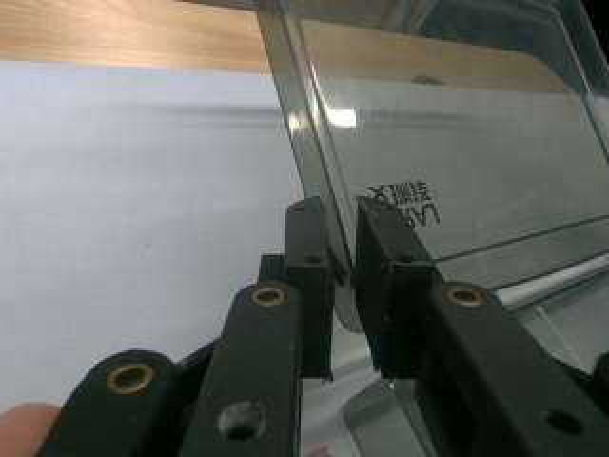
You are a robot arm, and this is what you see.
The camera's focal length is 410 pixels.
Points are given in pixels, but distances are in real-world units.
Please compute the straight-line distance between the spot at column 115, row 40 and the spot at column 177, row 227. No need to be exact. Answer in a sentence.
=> From the spot at column 115, row 40 to the spot at column 177, row 227 it is 14 cm.
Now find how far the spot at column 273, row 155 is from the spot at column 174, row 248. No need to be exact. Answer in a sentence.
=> A straight line from the spot at column 174, row 248 to the spot at column 273, row 155 would be 6 cm long.
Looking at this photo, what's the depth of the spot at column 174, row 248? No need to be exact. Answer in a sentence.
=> Seen from the camera, the spot at column 174, row 248 lies at a depth of 13 cm.
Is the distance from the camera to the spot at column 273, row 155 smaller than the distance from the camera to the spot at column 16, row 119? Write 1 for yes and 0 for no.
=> 0
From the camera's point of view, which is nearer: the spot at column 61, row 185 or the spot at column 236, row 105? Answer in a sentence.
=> Measured from the camera, the closer of the spot at column 61, row 185 and the spot at column 236, row 105 is the spot at column 61, row 185.
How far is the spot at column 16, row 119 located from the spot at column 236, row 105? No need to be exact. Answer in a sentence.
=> As the crow flies, the spot at column 16, row 119 to the spot at column 236, row 105 is 8 cm.
